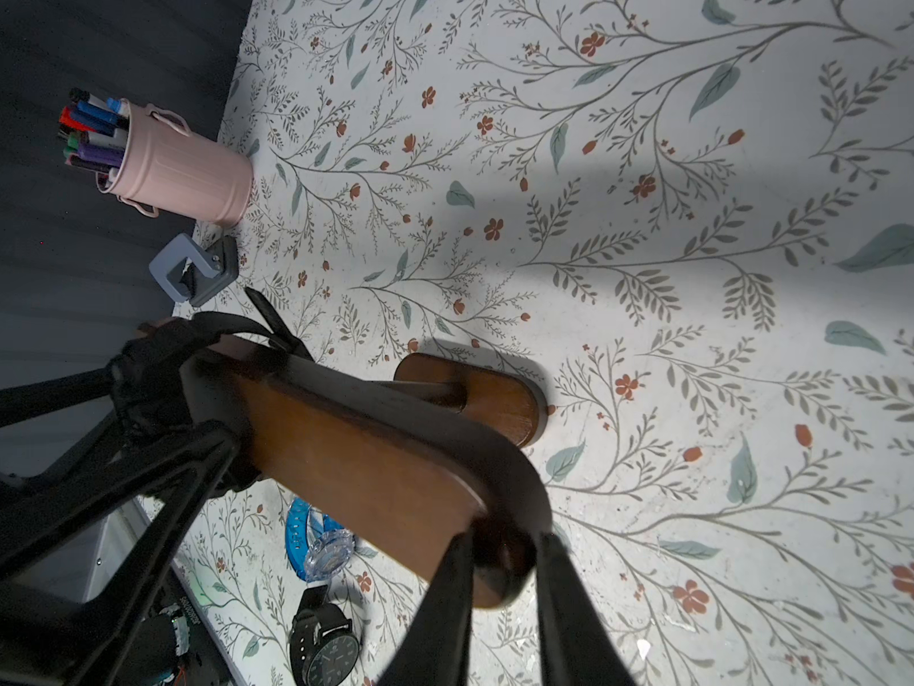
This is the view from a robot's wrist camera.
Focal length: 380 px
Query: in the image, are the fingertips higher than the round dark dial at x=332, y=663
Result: Yes
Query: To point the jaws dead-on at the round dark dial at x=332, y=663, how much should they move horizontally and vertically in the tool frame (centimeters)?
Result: Left 13.7 centimeters and down 25.5 centimeters
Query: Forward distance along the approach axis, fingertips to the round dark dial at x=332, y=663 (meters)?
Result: 0.096 meters
